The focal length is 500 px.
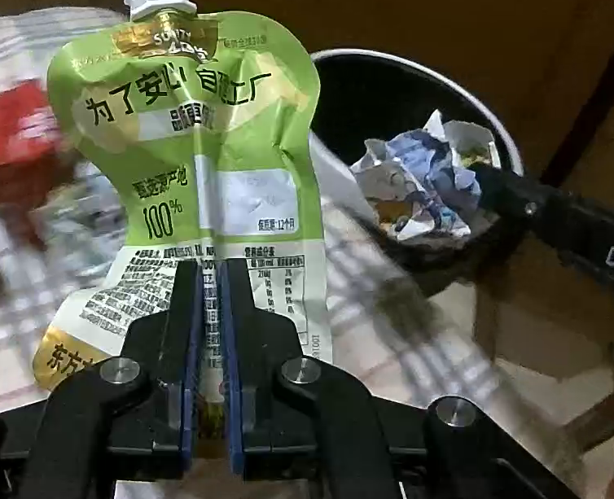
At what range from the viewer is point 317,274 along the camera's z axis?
0.434 ft

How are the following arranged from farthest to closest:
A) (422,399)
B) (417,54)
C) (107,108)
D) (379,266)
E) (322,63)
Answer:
(417,54), (322,63), (379,266), (422,399), (107,108)

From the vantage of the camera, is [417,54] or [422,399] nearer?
[422,399]

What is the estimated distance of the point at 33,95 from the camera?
0.736 feet

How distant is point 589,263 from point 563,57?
2.099ft

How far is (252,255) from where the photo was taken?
127mm

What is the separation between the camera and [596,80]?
0.651 metres

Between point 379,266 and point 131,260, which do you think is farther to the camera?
point 379,266

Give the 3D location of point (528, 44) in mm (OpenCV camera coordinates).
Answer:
(340, -276, 643)

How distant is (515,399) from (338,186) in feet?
0.561

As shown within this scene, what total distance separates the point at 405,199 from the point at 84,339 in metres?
0.138

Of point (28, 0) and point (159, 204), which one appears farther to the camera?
point (28, 0)

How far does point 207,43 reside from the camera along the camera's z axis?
0.423 feet

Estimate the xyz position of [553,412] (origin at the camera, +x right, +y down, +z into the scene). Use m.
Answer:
(0.498, 0.342, 0.882)

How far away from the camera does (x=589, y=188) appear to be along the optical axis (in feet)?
2.556

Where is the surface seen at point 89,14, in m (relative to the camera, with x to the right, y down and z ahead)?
(-0.193, -0.210, 0.385)

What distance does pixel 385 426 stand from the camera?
77 mm

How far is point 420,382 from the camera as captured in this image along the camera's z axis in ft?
0.807

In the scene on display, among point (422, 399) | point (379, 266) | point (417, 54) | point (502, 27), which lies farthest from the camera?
point (417, 54)

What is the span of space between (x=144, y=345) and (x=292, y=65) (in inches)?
3.48

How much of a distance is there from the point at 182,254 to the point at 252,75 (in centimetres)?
5.3

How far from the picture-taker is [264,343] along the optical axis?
92mm

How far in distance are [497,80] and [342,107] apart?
1.253ft
